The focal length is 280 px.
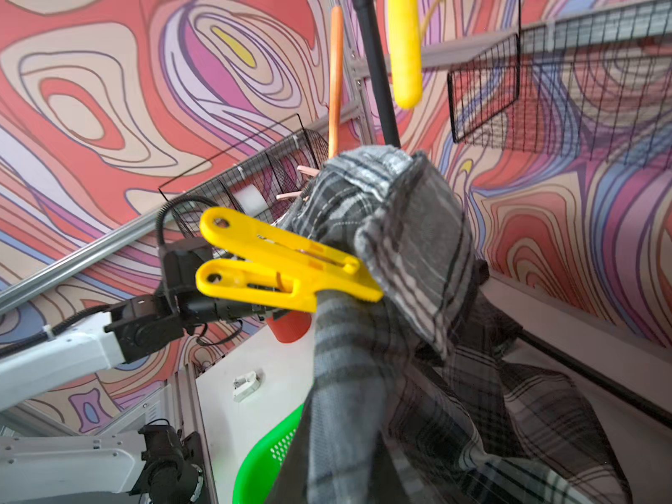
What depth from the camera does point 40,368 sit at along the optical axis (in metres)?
0.333

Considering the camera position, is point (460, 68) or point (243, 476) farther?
point (460, 68)

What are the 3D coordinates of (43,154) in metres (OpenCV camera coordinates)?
(-0.521, -0.162, 0.510)

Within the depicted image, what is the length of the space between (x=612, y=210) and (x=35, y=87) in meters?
0.970

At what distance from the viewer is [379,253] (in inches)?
3.42

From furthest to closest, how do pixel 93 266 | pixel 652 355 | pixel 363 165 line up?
pixel 93 266, pixel 652 355, pixel 363 165

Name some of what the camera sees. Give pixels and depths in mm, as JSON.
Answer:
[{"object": "yellow clothespin", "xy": [282, 266], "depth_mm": 84}]

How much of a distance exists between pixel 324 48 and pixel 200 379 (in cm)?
83.8

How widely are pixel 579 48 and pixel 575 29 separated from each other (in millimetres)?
50

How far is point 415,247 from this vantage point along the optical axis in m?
0.096

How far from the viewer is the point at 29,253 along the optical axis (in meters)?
0.544

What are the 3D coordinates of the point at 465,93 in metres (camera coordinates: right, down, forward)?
(0.258, -0.293, 0.554)

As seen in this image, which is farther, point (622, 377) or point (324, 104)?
point (324, 104)

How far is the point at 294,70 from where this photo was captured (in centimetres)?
67.5

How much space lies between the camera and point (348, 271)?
0.090 m

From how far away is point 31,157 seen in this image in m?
0.503

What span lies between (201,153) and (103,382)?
0.567 m

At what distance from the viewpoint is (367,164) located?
4.29 inches
